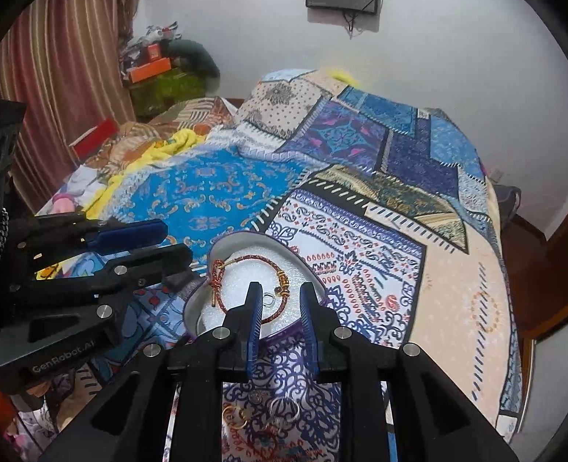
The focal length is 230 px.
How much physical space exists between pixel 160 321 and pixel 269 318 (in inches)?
3.91

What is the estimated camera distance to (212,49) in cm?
121.4

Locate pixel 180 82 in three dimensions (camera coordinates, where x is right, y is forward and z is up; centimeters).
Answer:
(-71.6, 121.7, 104.5)

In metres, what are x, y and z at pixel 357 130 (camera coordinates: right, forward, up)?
(0.176, 0.485, 0.240)

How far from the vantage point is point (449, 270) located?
21.0cm

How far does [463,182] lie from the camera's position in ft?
1.357

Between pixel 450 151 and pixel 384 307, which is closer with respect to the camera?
pixel 384 307

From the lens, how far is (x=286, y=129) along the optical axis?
49.4 cm

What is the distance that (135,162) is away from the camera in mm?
497

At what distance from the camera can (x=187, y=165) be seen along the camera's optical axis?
0.317m

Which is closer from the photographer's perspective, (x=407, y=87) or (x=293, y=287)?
(x=293, y=287)

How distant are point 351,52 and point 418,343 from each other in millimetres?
1418

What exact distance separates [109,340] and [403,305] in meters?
0.218

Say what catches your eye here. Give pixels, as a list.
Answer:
- small silver ring (268, 299)
- red braided bracelet (247, 263)

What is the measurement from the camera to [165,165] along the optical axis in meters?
0.385

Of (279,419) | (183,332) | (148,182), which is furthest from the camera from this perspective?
(148,182)

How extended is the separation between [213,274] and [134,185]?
0.259 meters

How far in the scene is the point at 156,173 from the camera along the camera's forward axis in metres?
0.301
